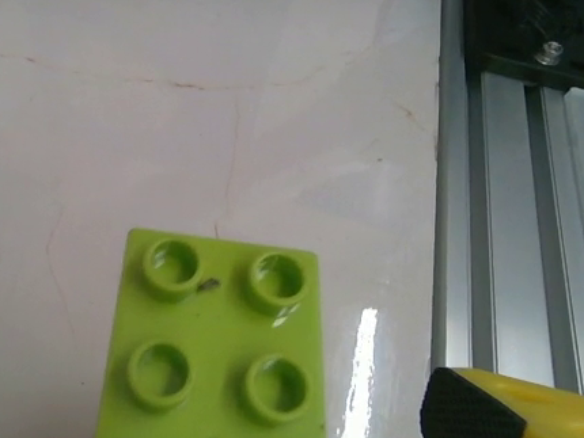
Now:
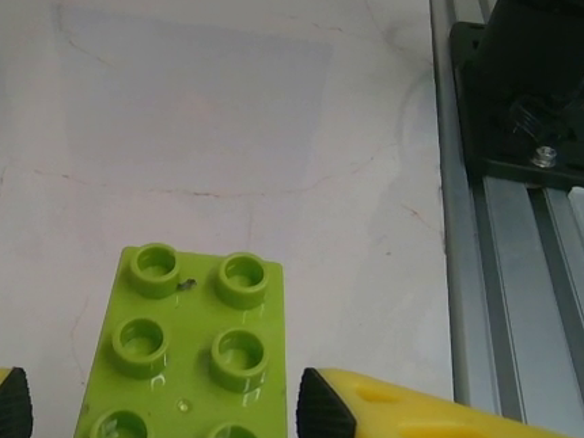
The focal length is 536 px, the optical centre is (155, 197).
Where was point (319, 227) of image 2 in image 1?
[310, 127]
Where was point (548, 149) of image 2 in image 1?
[554, 45]
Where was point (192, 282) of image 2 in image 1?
[215, 283]
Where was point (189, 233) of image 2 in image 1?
[171, 133]
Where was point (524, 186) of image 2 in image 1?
[522, 84]
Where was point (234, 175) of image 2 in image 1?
[220, 63]
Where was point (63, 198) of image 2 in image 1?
[28, 87]
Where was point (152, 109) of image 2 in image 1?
out of view
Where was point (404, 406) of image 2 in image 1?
on the gripper
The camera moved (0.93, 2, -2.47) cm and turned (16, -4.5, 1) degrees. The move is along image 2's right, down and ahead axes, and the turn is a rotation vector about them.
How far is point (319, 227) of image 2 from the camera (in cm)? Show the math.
In image 1: (310, 127)
Lens distortion: small
Without the rotation = (310, 127) rotated by (-16, 4.5, -1) degrees = (357, 275)
Parallax in y = 275 - 227 = 48 px
Pixels from centre = 275 - 197 = 78 px
Depth = (focal length × move down - pixels from centre × move ahead) / parallax = (536 × 2 - 78 × (-2.47)) / 48 = (1072 - (-192.66)) / 48 = 1264.66 / 48 = 26.3 cm
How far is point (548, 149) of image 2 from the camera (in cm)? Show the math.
In image 1: (554, 45)
Lens distortion: small
Without the rotation = (554, 45) rotated by (-16, 4.5, -1) degrees = (603, 187)
Parallax in x = 603 - 548 = 55 px
Pixels from centre = 603 - 155 = 448 px
Depth = (focal length × move right - pixels from centre × move ahead) / parallax = (536 × 0.93 - 448 × (-2.47)) / 55 = (498.48 - (-1106.56)) / 55 = 1605.04 / 55 = 29.2 cm
